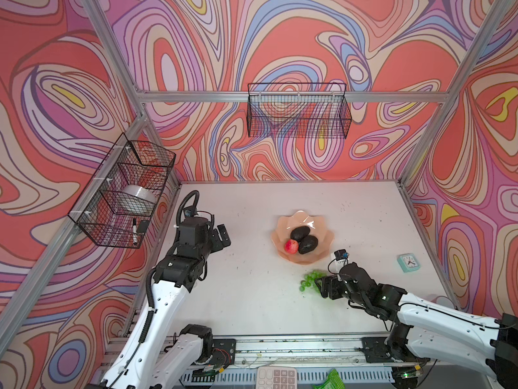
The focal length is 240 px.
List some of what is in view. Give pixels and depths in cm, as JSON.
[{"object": "silver tape roll", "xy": [141, 191], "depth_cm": 74.9}]
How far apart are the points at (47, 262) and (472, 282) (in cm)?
125.8
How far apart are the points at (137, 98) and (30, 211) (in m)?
0.55
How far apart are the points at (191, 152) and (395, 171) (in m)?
1.04
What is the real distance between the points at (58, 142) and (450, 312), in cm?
100.9
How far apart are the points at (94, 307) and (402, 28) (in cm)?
131.2
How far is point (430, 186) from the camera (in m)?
1.06
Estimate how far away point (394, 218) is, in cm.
110.0
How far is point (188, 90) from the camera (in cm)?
91.3
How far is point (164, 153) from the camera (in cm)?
86.8
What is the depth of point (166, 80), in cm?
88.2
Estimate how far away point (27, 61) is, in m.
0.53
